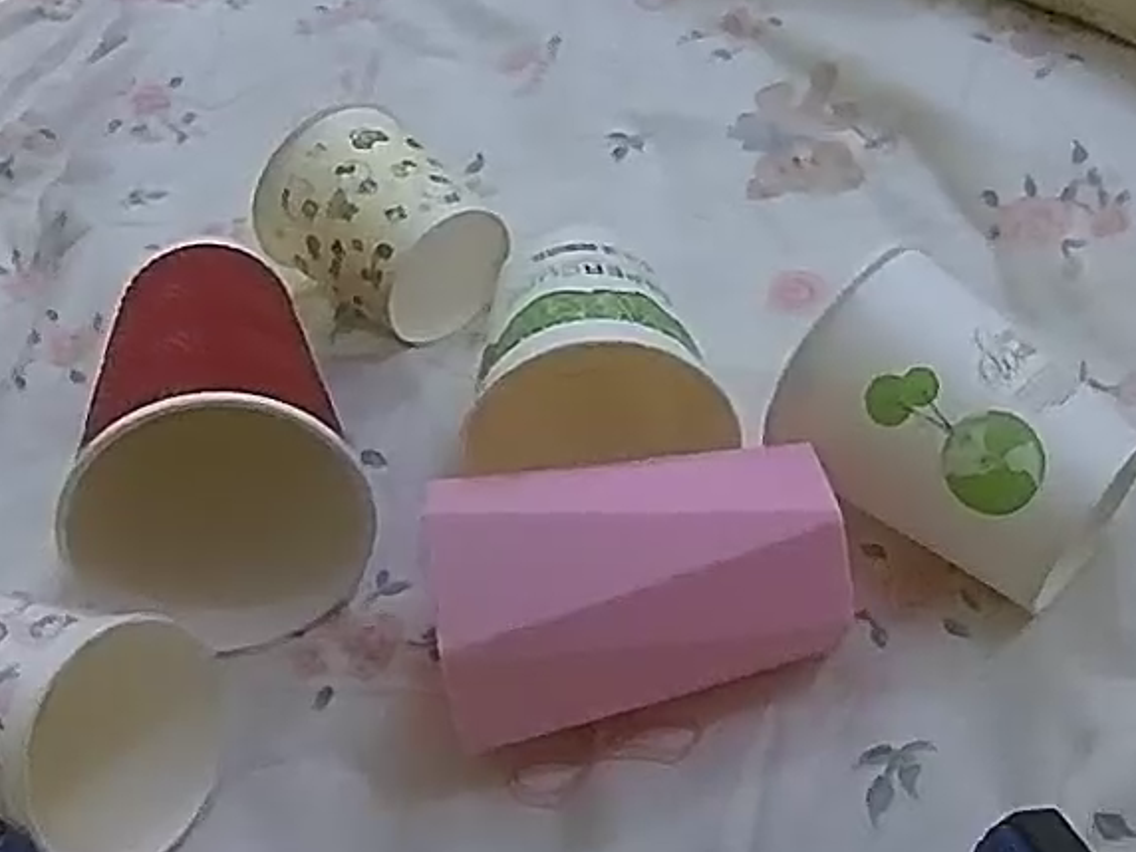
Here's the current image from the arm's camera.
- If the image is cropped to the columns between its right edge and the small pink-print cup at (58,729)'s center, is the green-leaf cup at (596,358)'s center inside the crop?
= yes
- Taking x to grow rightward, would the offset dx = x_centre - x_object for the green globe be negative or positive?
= negative
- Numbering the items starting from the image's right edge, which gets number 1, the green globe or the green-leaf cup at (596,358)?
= the green globe
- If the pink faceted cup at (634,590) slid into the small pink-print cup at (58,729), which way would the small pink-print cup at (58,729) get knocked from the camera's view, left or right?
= left
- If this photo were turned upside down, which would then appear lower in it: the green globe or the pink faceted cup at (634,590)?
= the green globe
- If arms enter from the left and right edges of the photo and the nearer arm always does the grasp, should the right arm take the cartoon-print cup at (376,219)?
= no
